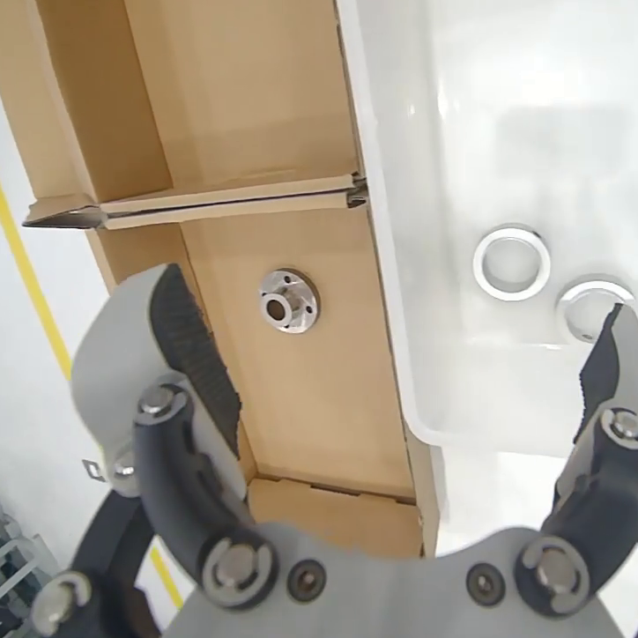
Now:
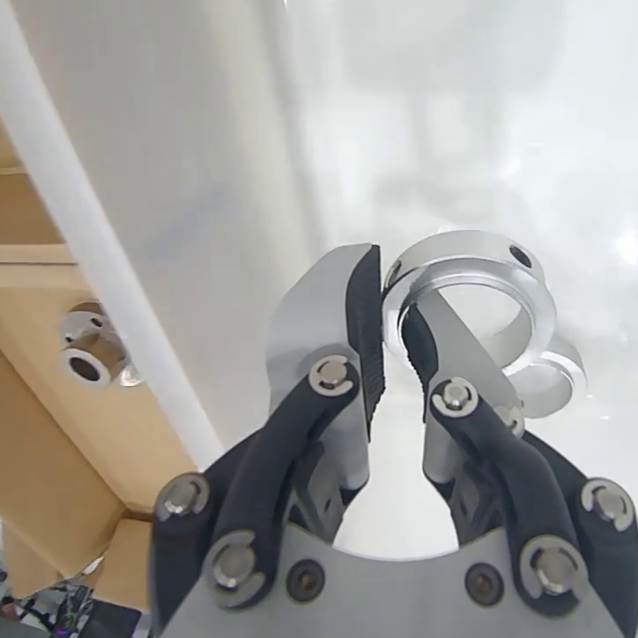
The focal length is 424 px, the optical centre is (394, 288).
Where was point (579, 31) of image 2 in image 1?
[605, 70]
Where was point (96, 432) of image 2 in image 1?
[256, 385]
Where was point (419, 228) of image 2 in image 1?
[512, 198]
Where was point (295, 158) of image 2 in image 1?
[436, 156]
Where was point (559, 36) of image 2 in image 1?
[593, 74]
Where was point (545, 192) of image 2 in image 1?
[594, 168]
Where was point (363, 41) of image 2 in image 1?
[481, 86]
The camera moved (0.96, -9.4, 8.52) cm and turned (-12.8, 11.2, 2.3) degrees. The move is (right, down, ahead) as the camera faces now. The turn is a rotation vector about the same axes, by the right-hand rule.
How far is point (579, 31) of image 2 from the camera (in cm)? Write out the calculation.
In image 1: (605, 70)
Lens distortion: too large to triangulate
Depth by eye: about 12.7 cm
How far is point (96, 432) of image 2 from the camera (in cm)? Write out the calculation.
In image 1: (256, 385)
Lens distortion: too large to triangulate
Depth by eye: about 30.3 cm
